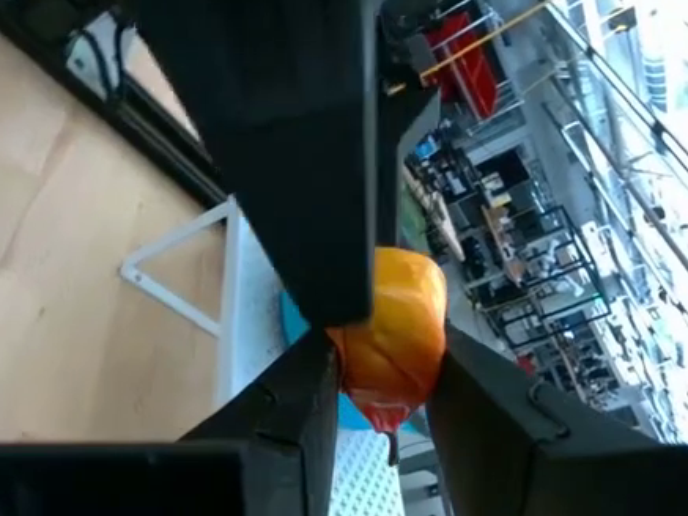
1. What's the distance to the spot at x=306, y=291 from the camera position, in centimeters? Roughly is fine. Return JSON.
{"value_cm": 8}
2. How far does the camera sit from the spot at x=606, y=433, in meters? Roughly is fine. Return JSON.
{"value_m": 0.06}
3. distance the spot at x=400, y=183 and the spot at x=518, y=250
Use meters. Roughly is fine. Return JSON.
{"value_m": 4.92}
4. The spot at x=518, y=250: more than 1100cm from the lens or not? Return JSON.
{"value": false}
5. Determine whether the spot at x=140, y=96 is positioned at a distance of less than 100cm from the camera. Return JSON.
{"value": true}
